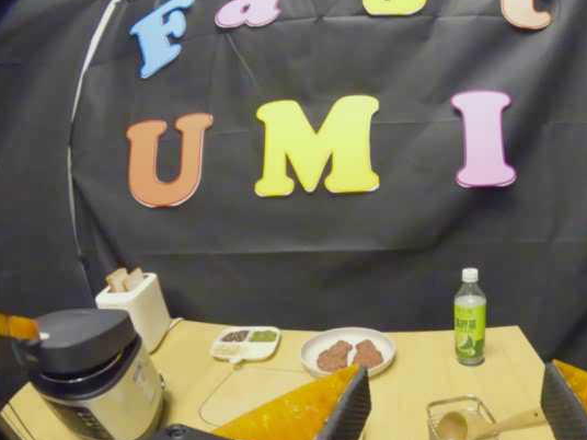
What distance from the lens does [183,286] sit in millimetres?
1031

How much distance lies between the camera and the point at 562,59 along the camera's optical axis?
0.670 meters

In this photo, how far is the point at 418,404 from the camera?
46.5 centimetres

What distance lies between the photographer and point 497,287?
0.793 m

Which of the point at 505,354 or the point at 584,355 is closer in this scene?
the point at 505,354

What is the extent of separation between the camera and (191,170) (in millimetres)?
1016

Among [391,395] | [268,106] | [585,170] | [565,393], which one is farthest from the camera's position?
[268,106]

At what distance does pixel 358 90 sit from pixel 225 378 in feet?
2.801

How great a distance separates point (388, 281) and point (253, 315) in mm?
414

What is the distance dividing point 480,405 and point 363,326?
2.009ft

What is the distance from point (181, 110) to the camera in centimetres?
101.6

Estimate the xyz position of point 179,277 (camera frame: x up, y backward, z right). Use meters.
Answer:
(-0.184, -1.031, -0.367)

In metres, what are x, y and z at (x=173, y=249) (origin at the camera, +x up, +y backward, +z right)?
(-0.090, -1.029, -0.378)

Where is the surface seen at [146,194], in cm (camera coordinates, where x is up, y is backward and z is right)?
(9.1, -103.7, -48.2)

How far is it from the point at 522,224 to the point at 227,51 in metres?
1.044

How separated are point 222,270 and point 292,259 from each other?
21.9 centimetres

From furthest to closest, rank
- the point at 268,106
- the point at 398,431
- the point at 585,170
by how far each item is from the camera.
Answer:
the point at 268,106
the point at 585,170
the point at 398,431

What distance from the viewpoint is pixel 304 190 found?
3.145ft

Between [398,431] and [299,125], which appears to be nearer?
[398,431]

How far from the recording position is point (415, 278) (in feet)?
2.905

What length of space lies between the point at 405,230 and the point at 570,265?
1.533 feet

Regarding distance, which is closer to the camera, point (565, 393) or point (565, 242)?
point (565, 393)

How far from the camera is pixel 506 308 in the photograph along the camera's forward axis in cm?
78.4
